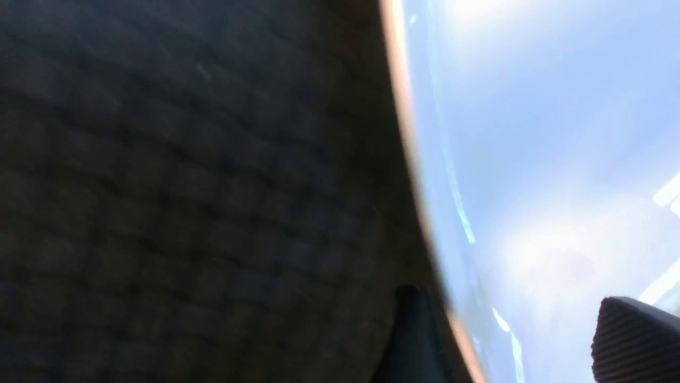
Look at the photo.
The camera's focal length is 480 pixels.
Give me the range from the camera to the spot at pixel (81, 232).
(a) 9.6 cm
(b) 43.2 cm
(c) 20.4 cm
(a)

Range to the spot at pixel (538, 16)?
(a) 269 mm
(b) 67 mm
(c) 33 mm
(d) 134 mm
(d)

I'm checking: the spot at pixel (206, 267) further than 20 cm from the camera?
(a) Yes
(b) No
(b)

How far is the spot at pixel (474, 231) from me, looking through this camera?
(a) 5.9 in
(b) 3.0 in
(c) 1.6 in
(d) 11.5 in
(a)

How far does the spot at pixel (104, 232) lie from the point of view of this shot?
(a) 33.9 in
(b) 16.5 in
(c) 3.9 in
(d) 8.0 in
(c)

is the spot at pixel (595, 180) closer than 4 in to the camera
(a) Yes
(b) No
(b)

